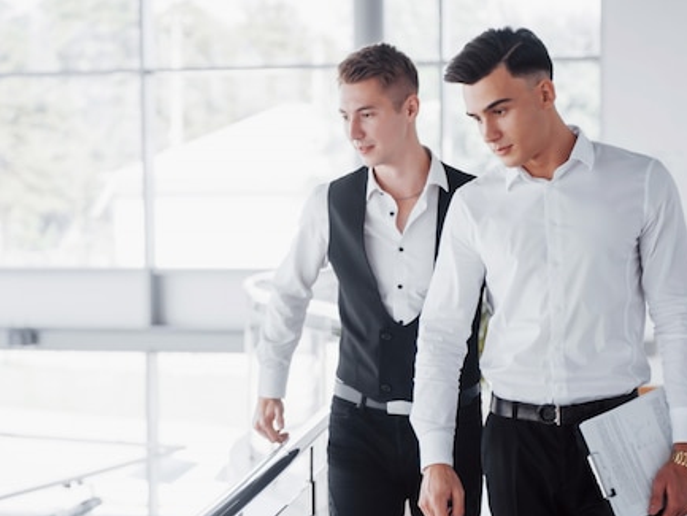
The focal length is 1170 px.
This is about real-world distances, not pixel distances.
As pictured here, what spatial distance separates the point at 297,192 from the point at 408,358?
8.59 metres

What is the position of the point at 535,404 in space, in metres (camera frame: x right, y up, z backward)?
(0.31, -0.24, -1.88)

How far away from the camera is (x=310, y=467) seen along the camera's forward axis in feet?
8.17

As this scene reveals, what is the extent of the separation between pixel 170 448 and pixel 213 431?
1.77 ft

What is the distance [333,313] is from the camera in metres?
4.31

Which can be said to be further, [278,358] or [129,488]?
[129,488]

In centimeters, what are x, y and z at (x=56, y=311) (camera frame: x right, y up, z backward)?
(-279, -52, -1131)

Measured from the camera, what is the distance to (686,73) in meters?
9.11

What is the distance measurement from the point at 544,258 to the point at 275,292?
2.51ft

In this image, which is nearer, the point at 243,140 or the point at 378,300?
the point at 378,300

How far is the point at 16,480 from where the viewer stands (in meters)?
12.7

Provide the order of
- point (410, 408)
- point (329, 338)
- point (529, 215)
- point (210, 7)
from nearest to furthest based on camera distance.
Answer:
1. point (529, 215)
2. point (410, 408)
3. point (329, 338)
4. point (210, 7)

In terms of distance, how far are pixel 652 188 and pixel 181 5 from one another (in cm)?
932

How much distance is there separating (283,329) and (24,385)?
399 inches

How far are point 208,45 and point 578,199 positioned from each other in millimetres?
9138

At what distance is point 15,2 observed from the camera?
11.3m

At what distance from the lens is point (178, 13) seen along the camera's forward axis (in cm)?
1069

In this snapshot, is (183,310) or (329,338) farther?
(183,310)

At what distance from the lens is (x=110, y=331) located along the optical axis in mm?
11183

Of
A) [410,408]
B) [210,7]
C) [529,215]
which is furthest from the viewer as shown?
[210,7]

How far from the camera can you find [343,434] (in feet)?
7.51

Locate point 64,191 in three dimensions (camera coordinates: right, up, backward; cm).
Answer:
(-272, 65, -1136)

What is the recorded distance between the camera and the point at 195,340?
10956 mm
